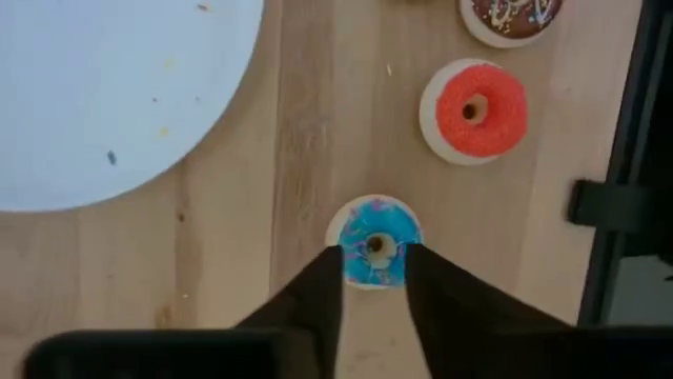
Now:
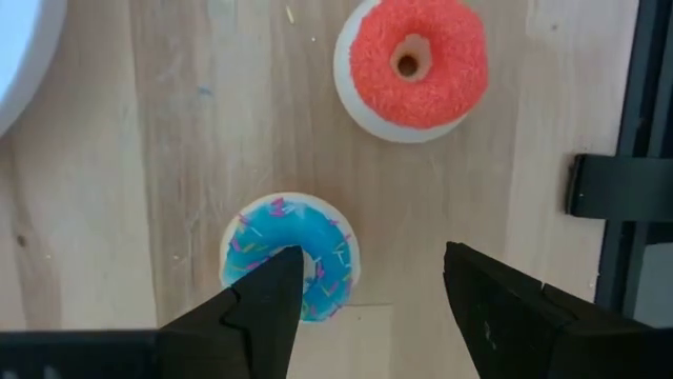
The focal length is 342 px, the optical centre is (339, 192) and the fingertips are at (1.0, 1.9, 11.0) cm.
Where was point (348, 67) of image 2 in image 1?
[434, 113]
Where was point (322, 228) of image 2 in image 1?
[405, 221]
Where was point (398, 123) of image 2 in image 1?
[464, 152]
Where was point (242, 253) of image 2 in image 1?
[351, 235]
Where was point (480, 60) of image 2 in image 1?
[522, 115]
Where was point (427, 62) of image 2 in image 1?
[484, 112]
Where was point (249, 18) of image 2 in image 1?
[361, 69]
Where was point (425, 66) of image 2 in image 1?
[482, 114]
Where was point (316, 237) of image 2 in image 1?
[401, 227]
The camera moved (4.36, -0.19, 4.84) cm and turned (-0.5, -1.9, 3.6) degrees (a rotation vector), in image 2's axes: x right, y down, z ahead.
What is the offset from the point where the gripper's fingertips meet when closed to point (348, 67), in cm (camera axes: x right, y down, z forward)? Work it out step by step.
Same point in image 1: (434, 113)
Lens distortion: small
With the camera's turn undone = (434, 113) rotated by (0.5, 1.9, -3.6) degrees = (441, 103)
Disparity in x = 441 - 348 = 93 px
Pixels from centre = 441 - 339 = 102 px
Depth = (focal length * move right - pixels from centre * move ahead) / disparity = (342 * 4.36 - 102 * 4.84) / 93 = (1491.12 - 493.68) / 93 = 997.44 / 93 = 10.7 cm
Right of the camera = (x - centre x) * depth / focal length = (348 - 339) * 10.7 / 342 = 0.3 cm
Down from the camera = (y - centre y) * depth / focal length = (67 - 192) * 10.7 / 342 = -3.9 cm
Offset = (right, down, depth) - fingertips = (0.3, -3.9, 10.7) - (1.0, 1.9, 11.0) = (-0.7, -5.8, -0.3) cm
Between the fingers? no
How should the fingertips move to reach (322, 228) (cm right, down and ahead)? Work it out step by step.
Same point in image 1: (405, 221)
Lens distortion: small
With the camera's turn undone = (405, 221) rotated by (0.5, 1.9, -3.6) degrees = (418, 214)
Disparity in x = 418 - 322 = 96 px
Pixels from centre = 418 - 339 = 79 px
Depth = (focal length * move right - pixels from centre * move ahead) / disparity = (342 * 4.36 - 79 * 4.84) / 96 = (1491.12 - 382.36) / 96 = 1108.76 / 96 = 11.5 cm
Right of the camera = (x - centre x) * depth / focal length = (322 - 339) * 11.5 / 342 = -0.6 cm
Down from the camera = (y - centre y) * depth / focal length = (228 - 192) * 11.5 / 342 = 1.2 cm
Offset = (right, down, depth) - fingertips = (-0.6, 1.2, 11.5) - (1.0, 1.9, 11.0) = (-1.6, -0.7, 0.5) cm
Between the fingers? maybe
